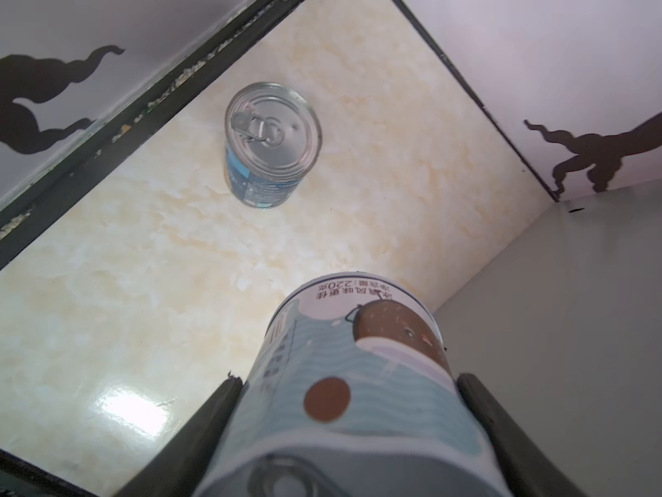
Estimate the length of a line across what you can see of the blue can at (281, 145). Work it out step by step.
Real size ≈ 8.2 cm
Opposite edges: (226, 145), (320, 145)
Size in the image = 320 − 226 = 94 px
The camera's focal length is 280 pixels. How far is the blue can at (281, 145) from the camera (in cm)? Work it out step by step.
Depth = focal length × real size / size in the image = 280 × 8.2 / 94 = 24.4 cm
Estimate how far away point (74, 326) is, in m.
0.259
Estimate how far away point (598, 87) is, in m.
0.453
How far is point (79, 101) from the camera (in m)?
0.292
